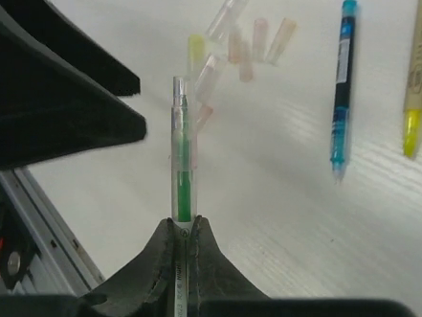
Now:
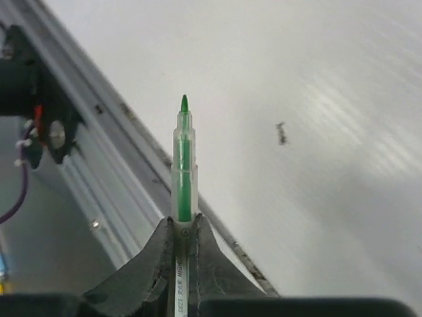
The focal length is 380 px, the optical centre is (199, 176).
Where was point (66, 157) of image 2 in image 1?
[18, 283]
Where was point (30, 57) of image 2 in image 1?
[1, 200]
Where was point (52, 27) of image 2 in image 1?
[25, 180]
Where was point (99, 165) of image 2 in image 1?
[47, 290]
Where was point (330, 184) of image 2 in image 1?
hidden
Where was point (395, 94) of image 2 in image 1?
[237, 238]
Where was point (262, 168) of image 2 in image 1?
hidden
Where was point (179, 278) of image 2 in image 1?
moved
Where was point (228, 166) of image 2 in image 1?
hidden
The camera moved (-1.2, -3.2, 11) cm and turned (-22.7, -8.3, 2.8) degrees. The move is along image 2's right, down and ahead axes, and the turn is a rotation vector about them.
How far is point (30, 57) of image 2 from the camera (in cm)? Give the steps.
Same point in image 1: (1, 200)
Lens distortion: small
Without the rotation = (1, 200) rotated by (22.7, 8.3, -2.8) degrees = (57, 56)
Parallax in x = 57 - 30 = 27 px
Pixels from centre = 57 - 199 = -142 px
Depth = (focal length × move right - pixels from centre × move ahead) / parallax = (380 × (-1.2) - (-142) × 11) / 27 = (-456 - (-1562)) / 27 = 1106 / 27 = 41.0 cm
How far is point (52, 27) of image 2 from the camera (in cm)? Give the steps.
Same point in image 1: (25, 180)
Lens distortion: small
Without the rotation = (25, 180) rotated by (22.7, 8.3, -2.8) degrees = (75, 33)
Parallax in x = 75 - 52 = 23 px
Pixels from centre = 75 - 199 = -124 px
Depth = (focal length × move right - pixels from centre × move ahead) / parallax = (380 × (-1.2) - (-124) × 11) / 23 = (-456 - (-1364)) / 23 = 908 / 23 = 39.5 cm
